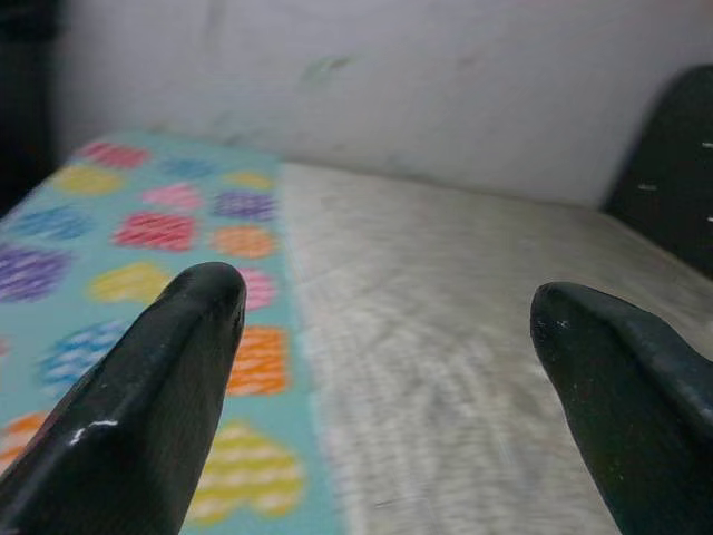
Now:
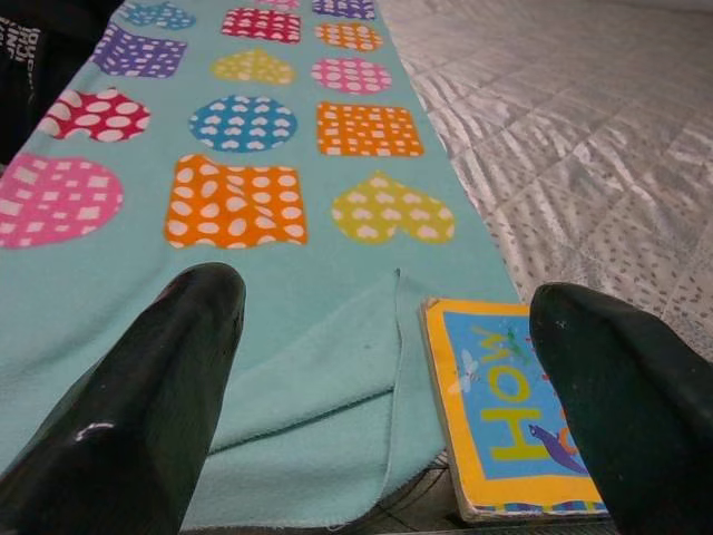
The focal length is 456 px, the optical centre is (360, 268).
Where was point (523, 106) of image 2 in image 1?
[395, 318]
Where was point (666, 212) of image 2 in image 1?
[516, 444]
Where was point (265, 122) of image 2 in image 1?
hidden
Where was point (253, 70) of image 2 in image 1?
[130, 288]
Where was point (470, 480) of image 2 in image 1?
out of view
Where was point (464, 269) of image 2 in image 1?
out of view
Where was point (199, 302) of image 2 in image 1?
on the gripper
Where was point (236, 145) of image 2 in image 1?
hidden
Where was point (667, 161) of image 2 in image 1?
[523, 376]
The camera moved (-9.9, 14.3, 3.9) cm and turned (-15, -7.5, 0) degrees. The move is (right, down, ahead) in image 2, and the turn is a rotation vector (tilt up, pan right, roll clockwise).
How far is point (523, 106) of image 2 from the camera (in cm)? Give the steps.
Same point in image 1: (395, 318)
Lens distortion: small
Without the rotation = (395, 318) rotated by (15, 7.5, 0) degrees = (457, 198)
Parallax in y = 198 - 106 = 92 px
Pixels from centre = 198 - 268 = -70 px
Depth = (focal length × move down - pixels from centre × move ahead) / parallax = (456 × 14.3 - (-70) × 3.9) / 92 = (6520.8 - (-273)) / 92 = 6793.8 / 92 = 73.8 cm
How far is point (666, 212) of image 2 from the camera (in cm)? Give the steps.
Same point in image 1: (516, 444)
Lens distortion: small
Without the rotation = (516, 444) rotated by (15, 7.5, 0) degrees = (574, 322)
Parallax in y = 322 - 212 = 110 px
Pixels from centre = 322 - 268 = 54 px
Depth = (focal length × move down - pixels from centre × move ahead) / parallax = (456 × 14.3 - 54 × 3.9) / 110 = (6520.8 - 210.6) / 110 = 6310.2 / 110 = 57.4 cm
